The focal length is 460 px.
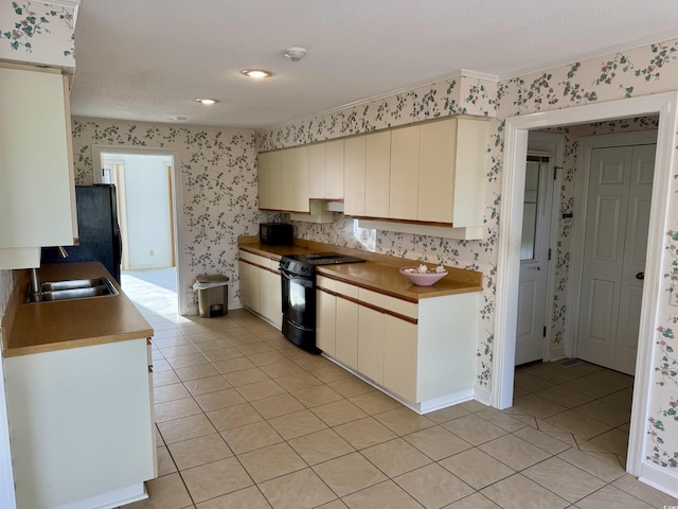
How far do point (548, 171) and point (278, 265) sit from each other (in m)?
2.78

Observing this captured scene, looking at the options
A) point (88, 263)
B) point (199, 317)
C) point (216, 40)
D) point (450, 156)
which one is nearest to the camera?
point (216, 40)

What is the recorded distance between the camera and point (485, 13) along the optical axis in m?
2.01

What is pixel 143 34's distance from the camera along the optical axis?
2.34 metres

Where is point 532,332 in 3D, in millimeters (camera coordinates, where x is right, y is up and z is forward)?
(1748, -704, 4199)

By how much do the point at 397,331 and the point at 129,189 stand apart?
7.41 metres

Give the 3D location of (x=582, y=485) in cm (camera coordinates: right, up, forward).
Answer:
(129, -122, 246)

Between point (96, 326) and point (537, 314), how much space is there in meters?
3.54

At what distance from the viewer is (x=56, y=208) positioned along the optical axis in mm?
1955

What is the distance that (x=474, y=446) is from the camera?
9.29 ft

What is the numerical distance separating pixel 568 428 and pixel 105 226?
4.42 meters

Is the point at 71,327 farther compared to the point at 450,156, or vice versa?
the point at 450,156

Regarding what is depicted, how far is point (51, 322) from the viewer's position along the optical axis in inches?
96.6

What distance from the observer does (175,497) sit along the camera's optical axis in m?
2.35

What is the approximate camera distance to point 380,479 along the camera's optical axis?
2.50 metres

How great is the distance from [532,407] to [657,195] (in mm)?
1746

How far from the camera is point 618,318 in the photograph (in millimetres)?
4012

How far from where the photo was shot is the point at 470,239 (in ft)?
10.8

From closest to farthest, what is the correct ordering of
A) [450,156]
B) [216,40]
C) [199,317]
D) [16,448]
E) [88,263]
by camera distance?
[16,448], [216,40], [450,156], [88,263], [199,317]

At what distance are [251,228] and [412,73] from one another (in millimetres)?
3608

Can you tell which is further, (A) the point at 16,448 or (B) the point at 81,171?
(B) the point at 81,171

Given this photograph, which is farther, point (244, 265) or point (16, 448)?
point (244, 265)

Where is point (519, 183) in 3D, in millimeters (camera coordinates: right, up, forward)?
(1218, 475, 3133)
